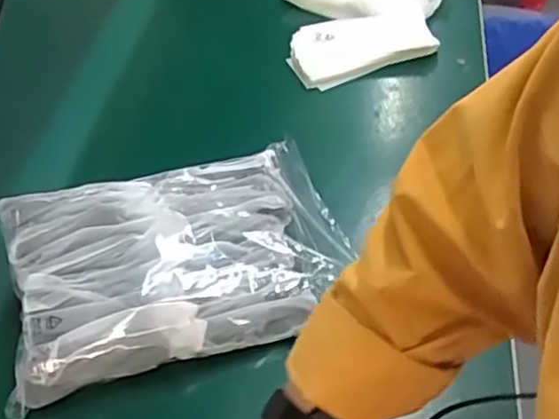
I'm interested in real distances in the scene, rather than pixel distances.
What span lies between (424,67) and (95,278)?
1.681ft

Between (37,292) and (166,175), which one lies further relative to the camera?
(166,175)

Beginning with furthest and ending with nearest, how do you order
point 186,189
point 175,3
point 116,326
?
point 175,3 > point 186,189 > point 116,326

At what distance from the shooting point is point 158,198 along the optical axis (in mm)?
656

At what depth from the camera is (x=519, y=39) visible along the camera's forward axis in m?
1.908

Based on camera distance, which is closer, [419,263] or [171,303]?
[419,263]

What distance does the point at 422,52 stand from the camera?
2.851 feet

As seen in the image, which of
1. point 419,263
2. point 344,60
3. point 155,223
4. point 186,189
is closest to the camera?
point 419,263

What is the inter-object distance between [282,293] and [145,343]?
0.125 metres

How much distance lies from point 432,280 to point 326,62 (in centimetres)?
52.7

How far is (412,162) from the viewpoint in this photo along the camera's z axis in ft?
1.301

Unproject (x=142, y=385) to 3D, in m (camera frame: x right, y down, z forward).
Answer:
(-0.122, 0.156, 0.606)

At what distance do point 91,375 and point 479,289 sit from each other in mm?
328

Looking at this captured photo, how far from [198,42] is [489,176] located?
857 mm

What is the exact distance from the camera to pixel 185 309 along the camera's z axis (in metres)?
0.579

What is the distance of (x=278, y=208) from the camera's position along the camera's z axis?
2.213 ft

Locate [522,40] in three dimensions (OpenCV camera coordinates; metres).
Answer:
(0.671, -0.469, 1.923)

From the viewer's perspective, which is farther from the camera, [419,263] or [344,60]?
[344,60]

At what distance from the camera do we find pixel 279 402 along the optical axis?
1.392 ft

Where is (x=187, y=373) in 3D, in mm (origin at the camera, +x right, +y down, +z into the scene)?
(-82, 147, 614)

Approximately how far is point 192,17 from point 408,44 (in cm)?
37.2

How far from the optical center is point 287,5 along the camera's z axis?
979 millimetres

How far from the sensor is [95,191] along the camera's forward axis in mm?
651
